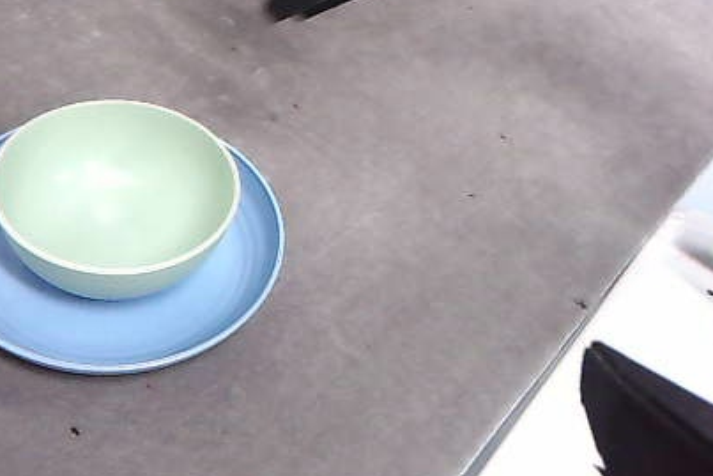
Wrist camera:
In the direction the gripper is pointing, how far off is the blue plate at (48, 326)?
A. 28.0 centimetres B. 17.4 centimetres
A
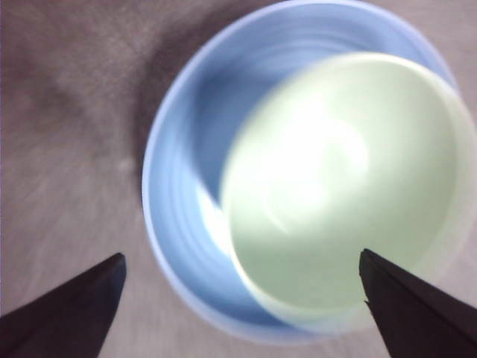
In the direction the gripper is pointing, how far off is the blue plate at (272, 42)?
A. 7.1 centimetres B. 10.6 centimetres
B
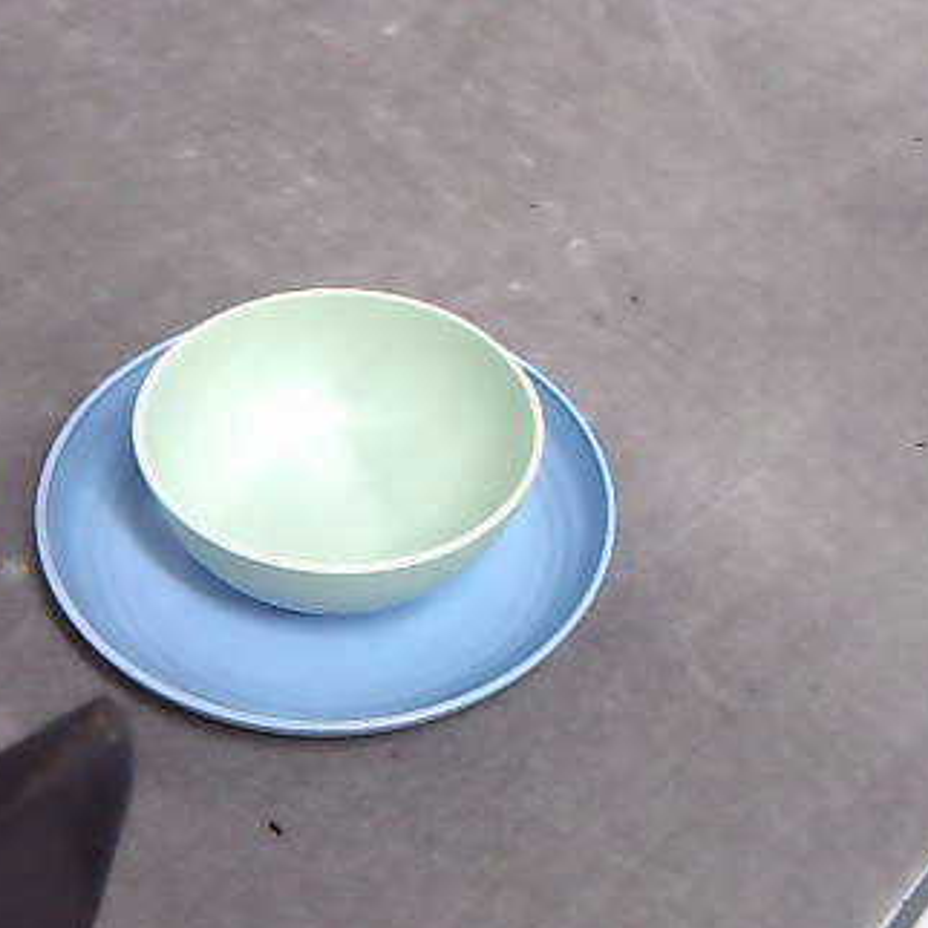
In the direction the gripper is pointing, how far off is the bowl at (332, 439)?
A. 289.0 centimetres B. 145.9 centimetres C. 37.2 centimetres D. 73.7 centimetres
C
